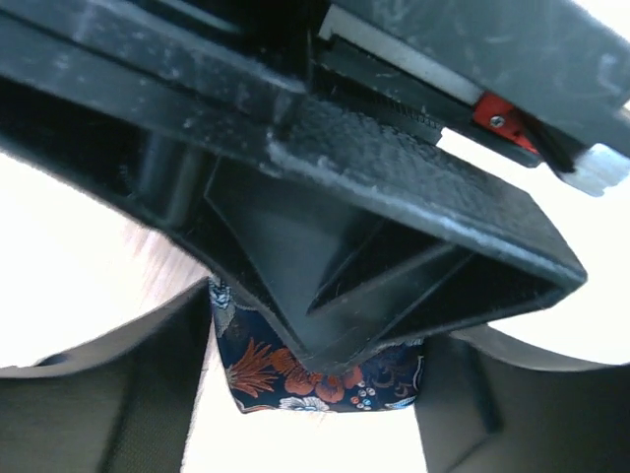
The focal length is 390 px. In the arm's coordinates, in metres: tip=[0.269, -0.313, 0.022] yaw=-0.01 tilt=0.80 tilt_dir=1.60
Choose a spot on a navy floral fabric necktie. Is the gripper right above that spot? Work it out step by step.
Navy floral fabric necktie: pixel (266, 374)
Spot straight below the gripper: (307, 286)
Offset right in the image: about -0.011 m
Offset up in the image: about -0.020 m
Image right, in the arm's axes = (cos(yaw), sin(yaw)) = (cos(-0.01), sin(-0.01)) = (1.000, -0.010)
Image up, in the arm's axes = (-sin(yaw), cos(yaw)) = (0.010, 1.000)
Move = offset right * image right + offset up * image up = -0.011 * (1.000, -0.010) + (-0.020) * (0.010, 1.000) = (-0.011, -0.020) m
Target = tip + move = (0.269, -0.313) + (-0.011, -0.020) = (0.258, -0.333) m
Length of the move = sqrt((-0.011)^2 + (-0.020)^2) = 0.023 m
Lined up (within 0.02 m)? 0.023 >= 0.02, so no
